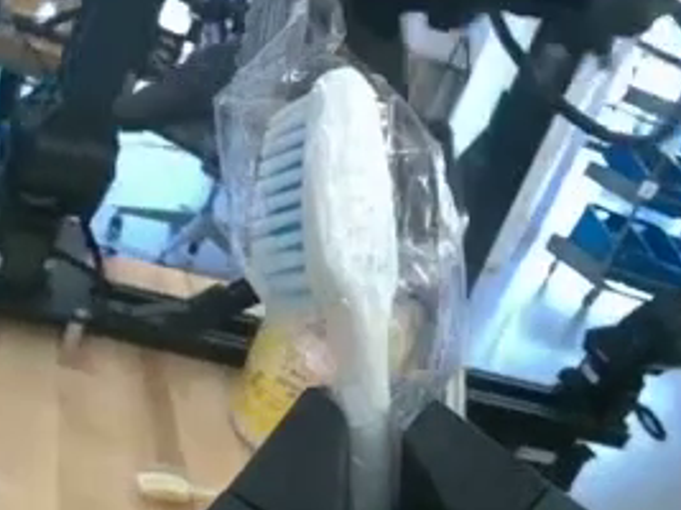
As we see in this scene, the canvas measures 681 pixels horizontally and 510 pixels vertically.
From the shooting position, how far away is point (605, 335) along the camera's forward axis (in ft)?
2.850

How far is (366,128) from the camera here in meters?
0.104

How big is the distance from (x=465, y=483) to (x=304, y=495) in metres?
0.015

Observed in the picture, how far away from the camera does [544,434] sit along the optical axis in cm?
84.4

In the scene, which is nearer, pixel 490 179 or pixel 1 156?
pixel 1 156

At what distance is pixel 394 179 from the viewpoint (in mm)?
105

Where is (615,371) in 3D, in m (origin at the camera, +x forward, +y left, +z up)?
(0.859, -0.280, -0.119)

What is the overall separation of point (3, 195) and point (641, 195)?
4.645 meters

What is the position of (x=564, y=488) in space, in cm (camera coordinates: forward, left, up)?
(86.4, -23.0, -24.1)

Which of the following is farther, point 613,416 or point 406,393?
point 613,416

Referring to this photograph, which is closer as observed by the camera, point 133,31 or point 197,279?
point 133,31

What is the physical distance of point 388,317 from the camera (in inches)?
3.80

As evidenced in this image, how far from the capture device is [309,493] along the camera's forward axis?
0.242 ft

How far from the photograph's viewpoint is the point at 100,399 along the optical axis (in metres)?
0.578

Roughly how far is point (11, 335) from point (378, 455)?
57.9 centimetres

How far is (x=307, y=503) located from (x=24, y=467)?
45.8 cm

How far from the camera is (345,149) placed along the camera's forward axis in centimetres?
10.1

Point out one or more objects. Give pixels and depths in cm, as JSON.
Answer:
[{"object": "wrapped toothbrush", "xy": [337, 235], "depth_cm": 9.7}]
